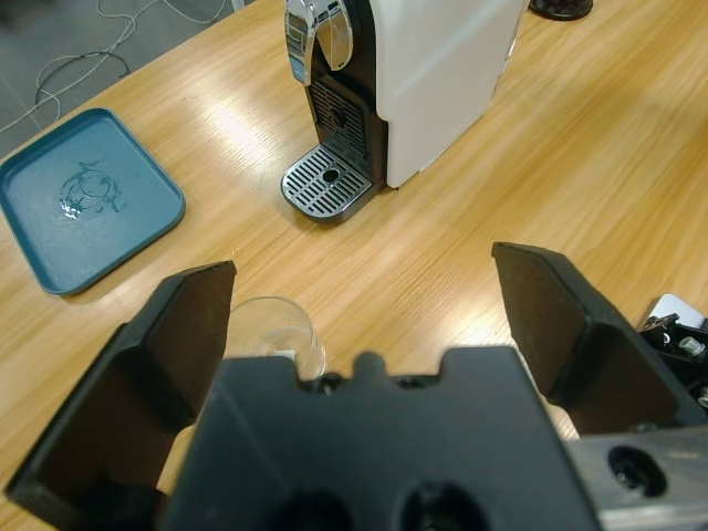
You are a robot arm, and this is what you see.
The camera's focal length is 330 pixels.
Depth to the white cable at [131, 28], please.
175.6 centimeters
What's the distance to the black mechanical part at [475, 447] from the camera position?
4.4 centimeters
